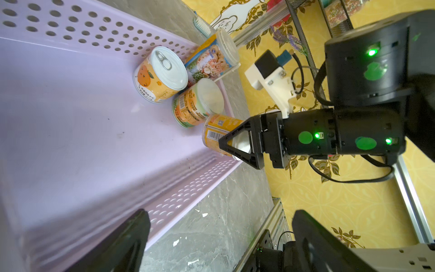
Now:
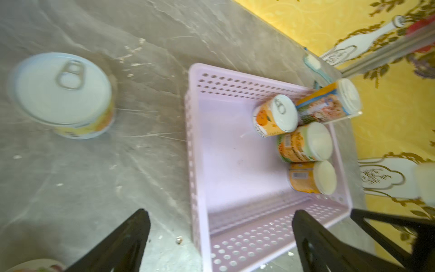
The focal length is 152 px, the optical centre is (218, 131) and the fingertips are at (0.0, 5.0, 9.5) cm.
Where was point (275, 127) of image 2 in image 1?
[161, 85]
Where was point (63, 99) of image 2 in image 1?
out of view
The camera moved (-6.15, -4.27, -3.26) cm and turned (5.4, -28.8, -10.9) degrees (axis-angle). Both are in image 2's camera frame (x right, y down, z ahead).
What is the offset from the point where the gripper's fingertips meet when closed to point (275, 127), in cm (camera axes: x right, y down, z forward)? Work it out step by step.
Same point in image 1: (161, 85)
Lens distortion: small
With the camera's turn undone = (161, 85) rotated by (-5.4, 28.8, 10.9) degrees = (248, 100)
Disparity in x = 248 − 275 = -27 px
Pixels from centre = 248 − 218 = 30 px
Depth = (focal length × move right − pixels from centre × move ahead) / disparity = (152 × (-6.15) − 30 × (-3.26)) / (-27) = (-934.8 − (-97.8)) / (-27) = -837 / (-27) = 31.0 cm
Right of the camera = (x − centre x) × depth / focal length = (275 − 218) × 31.0 / 152 = 11.6 cm
Down from the camera = (y − centre y) × depth / focal length = (127 − 131) × 31.0 / 152 = -0.8 cm
From the fingertips = (right, down, depth) − fingertips = (11.6, -0.8, 31.0) − (0.0, 5.0, 9.5) = (11.6, -5.8, 21.5) cm
Between the fingers? no
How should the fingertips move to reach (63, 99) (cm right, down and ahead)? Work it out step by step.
Same point in image 1: out of view, so can't triangulate
Depth ≈ 15.3 cm
Right of the camera ≈ -15.7 cm
Down from the camera ≈ -3.1 cm
From the fingertips = (right, down, depth) − fingertips = (-15.7, -3.1, 15.3) − (0.0, 5.0, 9.5) = (-15.7, -8.1, 5.8) cm
Between the fingers? no
